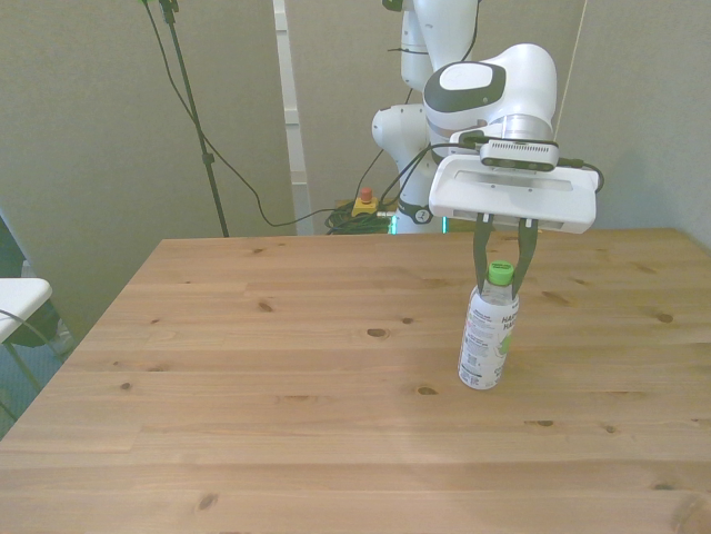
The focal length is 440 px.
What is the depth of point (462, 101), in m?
0.57
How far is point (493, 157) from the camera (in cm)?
55.9
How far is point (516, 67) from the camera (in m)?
0.57
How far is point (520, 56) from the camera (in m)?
0.58
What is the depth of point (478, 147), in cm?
55.2
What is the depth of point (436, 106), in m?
0.59
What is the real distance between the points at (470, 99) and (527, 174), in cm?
12.2
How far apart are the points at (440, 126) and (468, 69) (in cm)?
7.8
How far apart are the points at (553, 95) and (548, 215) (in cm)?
16.7
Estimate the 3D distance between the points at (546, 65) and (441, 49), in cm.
20.9
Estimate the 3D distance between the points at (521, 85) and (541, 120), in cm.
5.5
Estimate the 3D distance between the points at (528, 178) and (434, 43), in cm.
32.0
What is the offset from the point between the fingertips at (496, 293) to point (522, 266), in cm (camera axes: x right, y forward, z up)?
2.9, -0.7, 3.2
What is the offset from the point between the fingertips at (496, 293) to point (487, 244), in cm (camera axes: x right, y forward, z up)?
-0.7, 1.0, 5.9
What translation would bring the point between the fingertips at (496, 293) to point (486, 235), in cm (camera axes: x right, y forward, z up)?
-0.8, 1.4, 7.0
